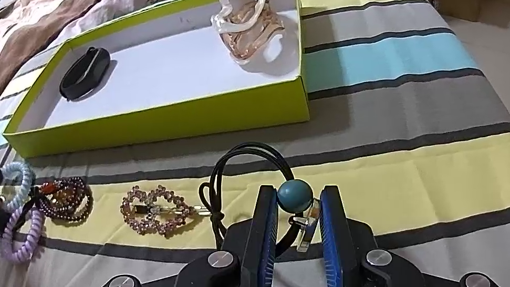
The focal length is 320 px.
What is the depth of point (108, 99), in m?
0.249
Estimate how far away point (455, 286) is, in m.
0.068
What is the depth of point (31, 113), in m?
0.243
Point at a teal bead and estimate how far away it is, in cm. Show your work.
Pixel: (293, 195)
Edge pixels: (292, 180), (297, 213)
Size in the image = sqrt((297 - 292)^2 + (213 - 180)^2) = 33 px
True size: about 1.3 cm
Distance = focal length * true size / size in the image = 320 * 1.3 / 33 = 12.6 cm
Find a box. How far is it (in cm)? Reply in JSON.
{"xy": [141, 36], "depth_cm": 30.4}
